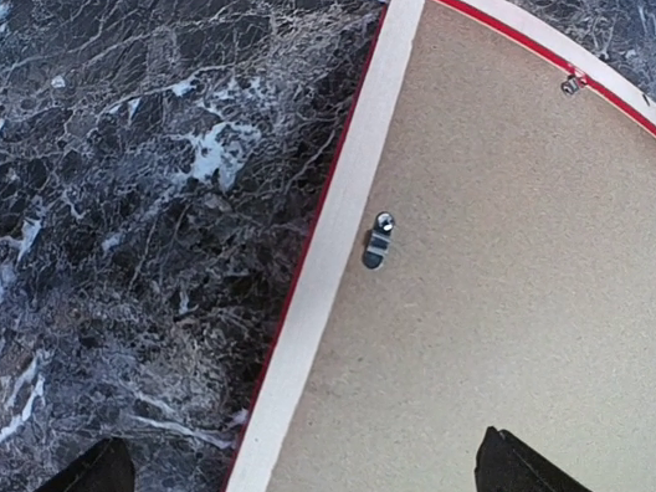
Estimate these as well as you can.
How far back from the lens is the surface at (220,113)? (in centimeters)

17.2cm.

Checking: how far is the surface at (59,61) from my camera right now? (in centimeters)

15.8cm.

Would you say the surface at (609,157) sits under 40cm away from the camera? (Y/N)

Y.

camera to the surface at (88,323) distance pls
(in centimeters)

15.9cm.

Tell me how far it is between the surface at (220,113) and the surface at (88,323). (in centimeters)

10.7cm.

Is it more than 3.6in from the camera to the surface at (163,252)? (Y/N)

Y.

